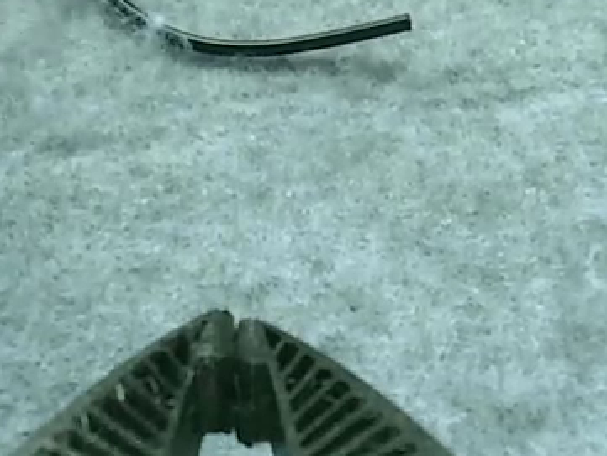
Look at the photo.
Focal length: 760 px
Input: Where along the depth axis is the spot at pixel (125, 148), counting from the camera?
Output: Approximately 17.1cm.
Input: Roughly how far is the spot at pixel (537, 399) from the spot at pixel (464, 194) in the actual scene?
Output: Estimated: 4.5cm.
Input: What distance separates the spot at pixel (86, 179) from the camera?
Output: Roughly 16.9cm.
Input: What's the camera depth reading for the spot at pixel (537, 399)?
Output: Looks like 15.0cm.
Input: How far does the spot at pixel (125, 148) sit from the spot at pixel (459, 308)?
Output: Around 8.2cm, point to point.
